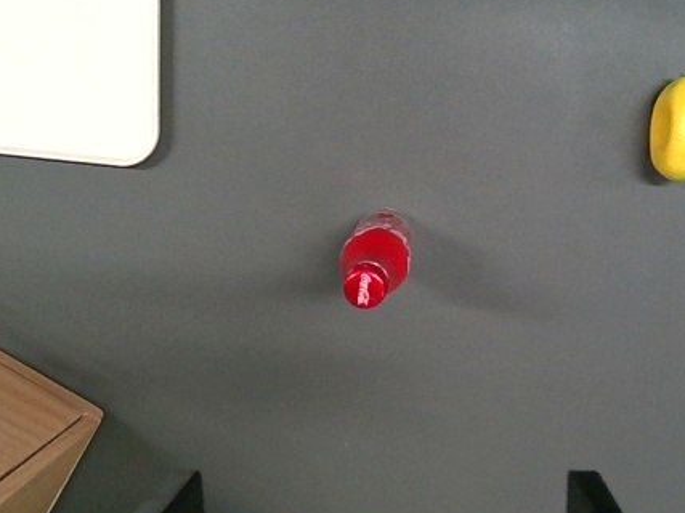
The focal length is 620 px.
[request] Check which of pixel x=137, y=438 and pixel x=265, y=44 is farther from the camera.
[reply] Pixel x=137, y=438
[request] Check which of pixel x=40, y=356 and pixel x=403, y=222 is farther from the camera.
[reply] Pixel x=40, y=356
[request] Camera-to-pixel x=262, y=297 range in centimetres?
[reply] Around 60 cm
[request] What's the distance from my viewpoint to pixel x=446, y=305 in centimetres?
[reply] Around 58 cm
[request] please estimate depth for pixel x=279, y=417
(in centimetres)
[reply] Around 63 cm
